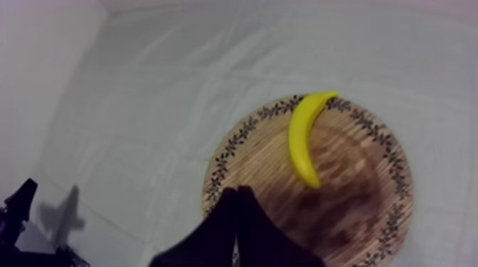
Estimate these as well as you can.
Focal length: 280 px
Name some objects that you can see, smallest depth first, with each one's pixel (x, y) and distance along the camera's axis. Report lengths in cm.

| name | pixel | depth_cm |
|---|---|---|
| round wooden plate | [360, 216] | 34.0 |
| yellow banana | [303, 117] | 38.1 |

